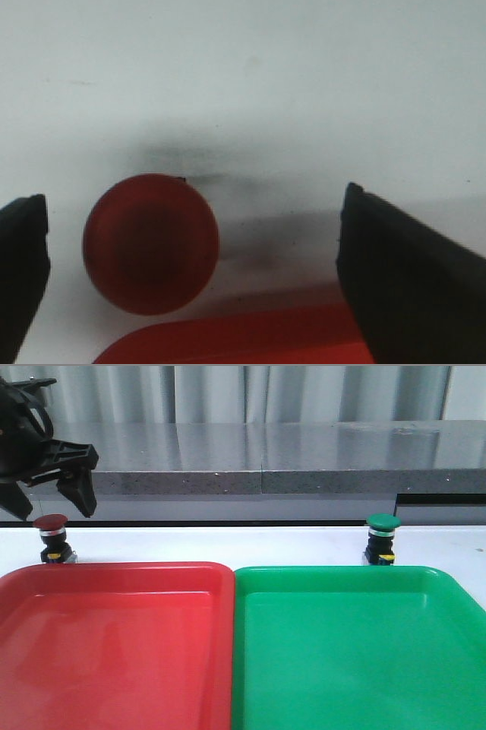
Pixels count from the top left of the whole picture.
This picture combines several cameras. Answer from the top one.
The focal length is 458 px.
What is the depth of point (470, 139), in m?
0.226
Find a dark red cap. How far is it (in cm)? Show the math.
Position in the image: (151, 242)
Endpoints: (101, 294), (200, 195)
Size in pixels = √((200 - 101)² + (294 - 195)²) = 140 px
Physical size ≈ 3.9 cm
Depth = focal length · physical size / size in pixels = 458 · 3.9 / 140 = 12.8 cm
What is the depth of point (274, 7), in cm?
23.0
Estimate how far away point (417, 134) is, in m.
0.224
